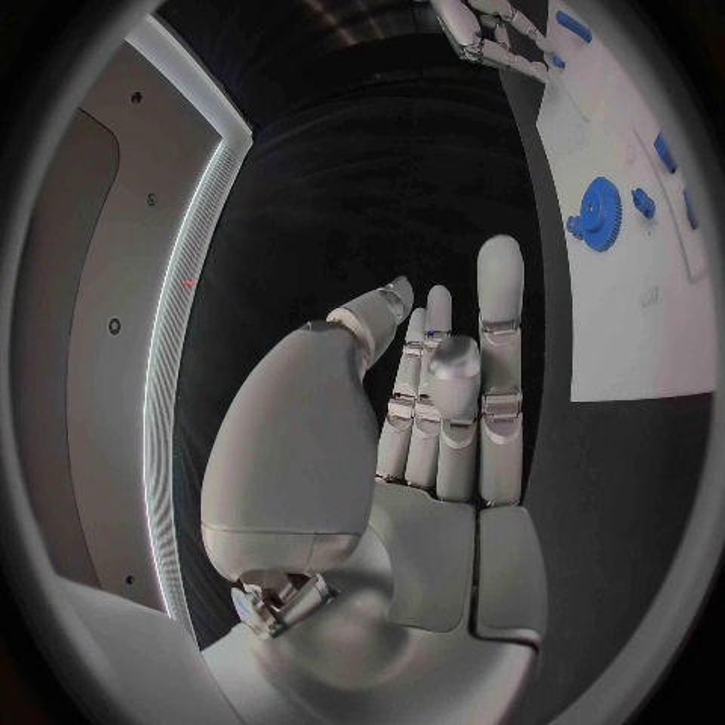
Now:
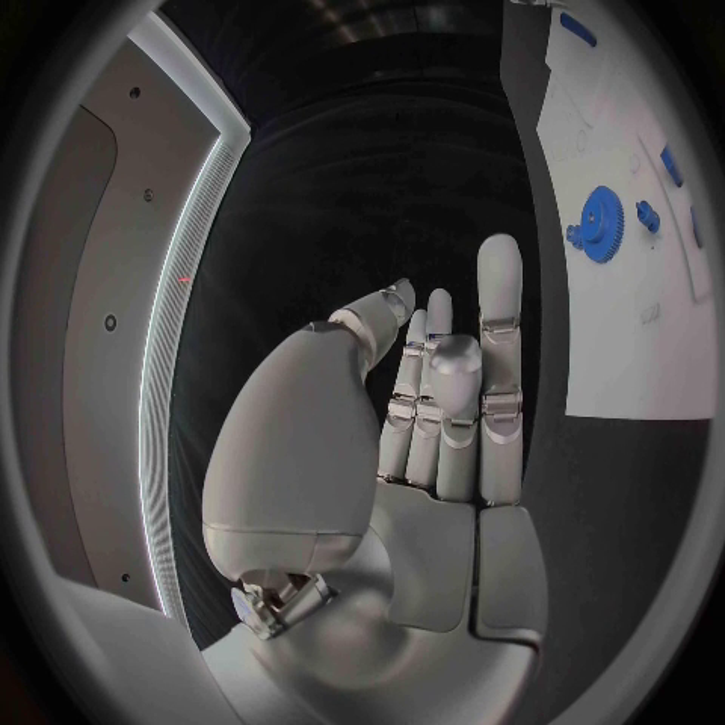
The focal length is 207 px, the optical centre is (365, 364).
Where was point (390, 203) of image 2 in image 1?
[392, 204]
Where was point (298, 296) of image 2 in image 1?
[302, 297]
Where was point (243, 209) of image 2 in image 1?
[247, 212]
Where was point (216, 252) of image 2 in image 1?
[220, 255]
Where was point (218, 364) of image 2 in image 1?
[222, 366]
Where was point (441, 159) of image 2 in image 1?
[442, 160]
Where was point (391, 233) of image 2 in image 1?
[394, 233]
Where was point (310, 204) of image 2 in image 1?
[313, 207]
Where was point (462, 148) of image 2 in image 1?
[463, 149]
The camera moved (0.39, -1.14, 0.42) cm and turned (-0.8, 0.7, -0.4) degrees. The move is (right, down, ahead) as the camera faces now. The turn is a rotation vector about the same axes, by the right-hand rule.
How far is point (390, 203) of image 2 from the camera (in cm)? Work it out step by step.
In image 1: (392, 204)
Lens distortion: too large to triangulate
Estimated depth ≈ 64.1 cm
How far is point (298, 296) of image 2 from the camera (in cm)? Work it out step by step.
In image 1: (302, 297)
Lens distortion: too large to triangulate
Estimated depth ≈ 72.0 cm
